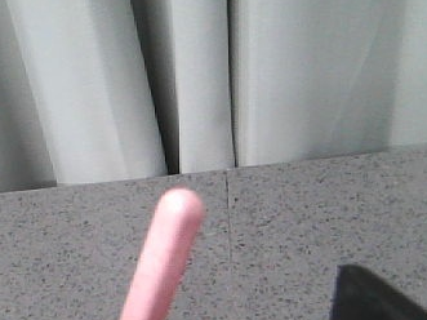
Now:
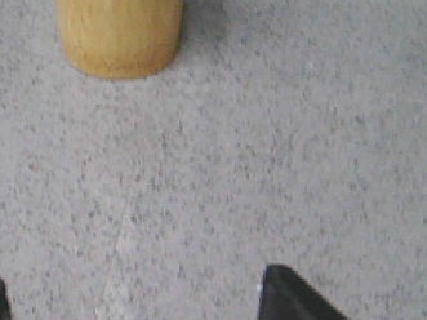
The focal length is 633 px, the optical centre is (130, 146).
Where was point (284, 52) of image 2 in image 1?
out of view
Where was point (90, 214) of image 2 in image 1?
out of view
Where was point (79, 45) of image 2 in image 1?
out of view
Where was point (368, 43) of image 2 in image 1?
out of view
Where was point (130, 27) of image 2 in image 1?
out of view
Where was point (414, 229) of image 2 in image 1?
out of view
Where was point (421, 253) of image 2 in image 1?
out of view
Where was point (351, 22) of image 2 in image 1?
out of view
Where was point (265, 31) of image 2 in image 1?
out of view
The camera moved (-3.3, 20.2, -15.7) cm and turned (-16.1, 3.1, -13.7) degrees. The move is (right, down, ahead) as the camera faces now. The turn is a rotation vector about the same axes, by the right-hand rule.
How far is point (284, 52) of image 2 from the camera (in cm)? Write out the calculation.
Same point in image 1: out of view, so can't triangulate
Estimated depth: about 41.6 cm
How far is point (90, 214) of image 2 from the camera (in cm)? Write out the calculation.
Same point in image 1: out of view, so can't triangulate
Estimated depth: about 32.8 cm
